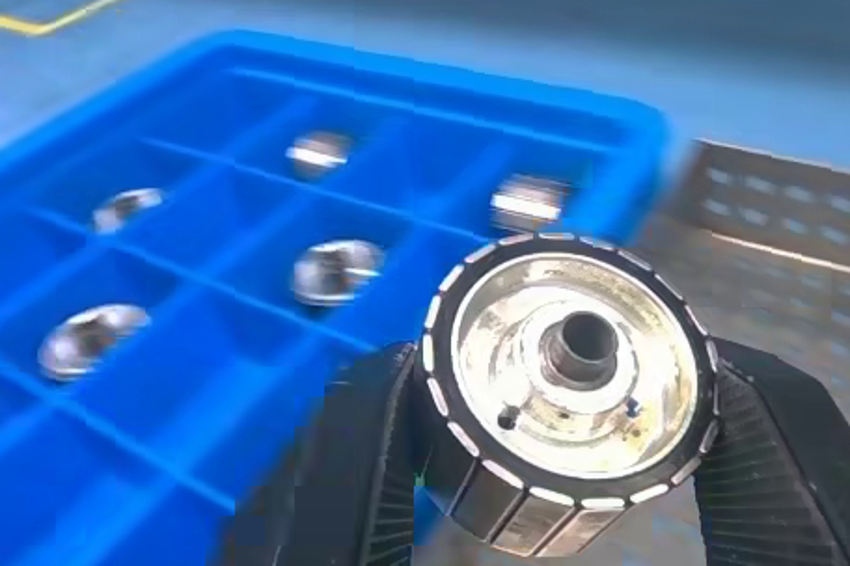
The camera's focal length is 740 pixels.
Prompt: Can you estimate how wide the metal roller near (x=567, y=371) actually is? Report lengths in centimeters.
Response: 3.6 centimeters.

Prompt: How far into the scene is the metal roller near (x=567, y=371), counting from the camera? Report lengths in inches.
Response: 3.5 inches.

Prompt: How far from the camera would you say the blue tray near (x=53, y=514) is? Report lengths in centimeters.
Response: 21.9 centimeters.

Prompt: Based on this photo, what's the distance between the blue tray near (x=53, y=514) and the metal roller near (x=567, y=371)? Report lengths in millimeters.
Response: 197 millimeters.

